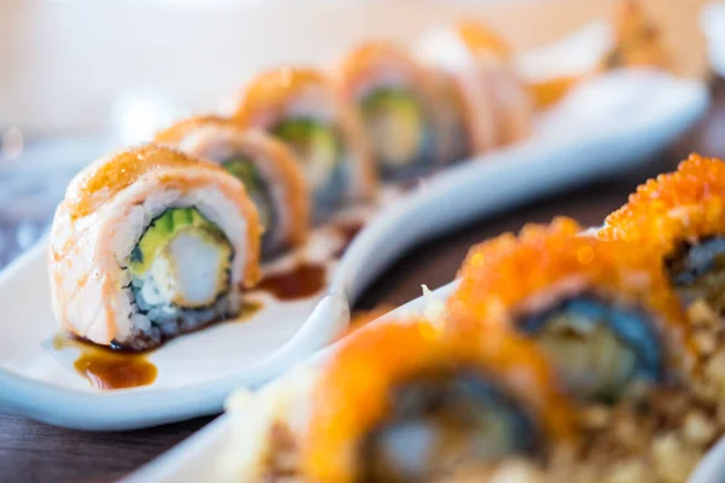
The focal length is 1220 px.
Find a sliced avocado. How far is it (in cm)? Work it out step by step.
Location: (169, 232)
Edges: (131, 252), (212, 222)
Size in pixels = √((212 − 131)² + (252 − 222)²) = 86 px
Physical size ≈ 2.1 cm
Distance = focal length × physical size ÷ size in pixels = 1220 × 2.1 ÷ 86 = 29.8 cm
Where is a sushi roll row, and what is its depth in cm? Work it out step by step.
Location: (259, 185)
Edges: (52, 294), (502, 54)
Size in pixels = √((502 − 52)² + (294 − 54)²) = 510 px
Physical size ≈ 13.8 cm
Distance = focal length × physical size ÷ size in pixels = 1220 × 13.8 ÷ 510 = 33.0 cm
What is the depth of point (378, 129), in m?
0.411
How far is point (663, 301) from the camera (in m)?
0.224
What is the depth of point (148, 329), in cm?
28.7
